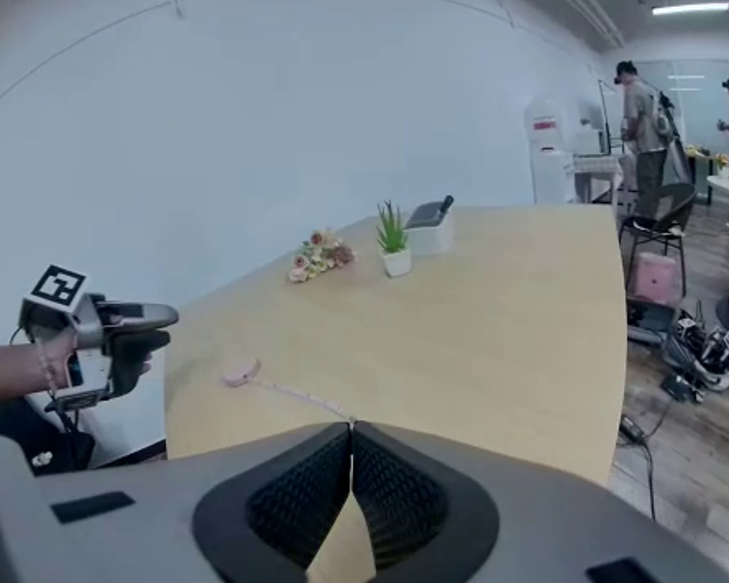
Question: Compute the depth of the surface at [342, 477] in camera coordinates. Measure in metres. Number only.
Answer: 0.091

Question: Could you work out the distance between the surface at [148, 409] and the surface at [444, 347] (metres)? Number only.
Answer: 1.515

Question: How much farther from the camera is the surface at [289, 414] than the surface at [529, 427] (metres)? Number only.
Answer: 0.076

